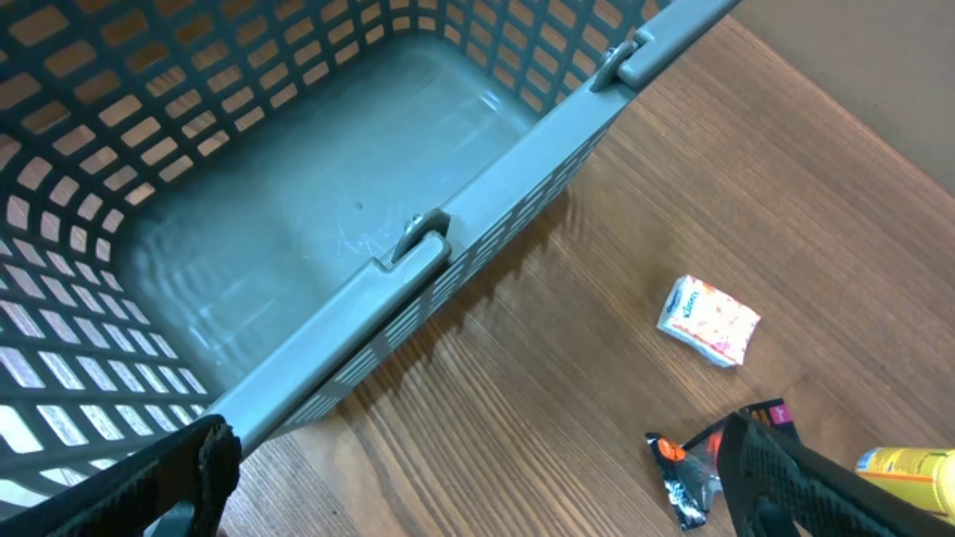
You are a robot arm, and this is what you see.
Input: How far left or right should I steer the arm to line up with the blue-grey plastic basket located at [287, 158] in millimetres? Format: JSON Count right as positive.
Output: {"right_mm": -169}
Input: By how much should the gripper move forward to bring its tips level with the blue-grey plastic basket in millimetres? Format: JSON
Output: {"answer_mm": 353}
